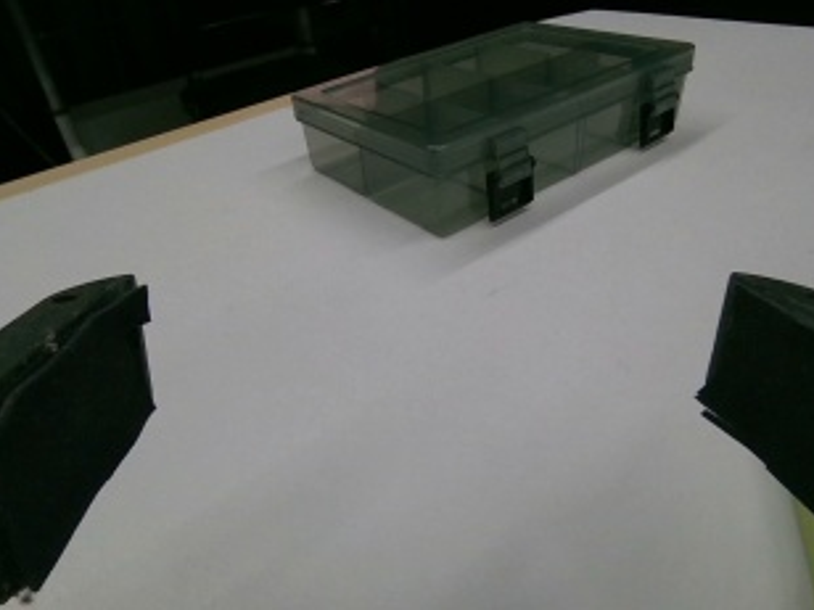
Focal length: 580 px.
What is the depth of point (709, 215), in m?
0.271
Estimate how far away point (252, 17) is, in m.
1.151
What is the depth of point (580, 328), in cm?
21.5
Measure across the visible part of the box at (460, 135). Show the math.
Actual size ≈ 22.1 cm
Edges: (328, 177), (691, 63)
Size in the image = √((691 − 328)² + (177 − 63)²) = 380 px
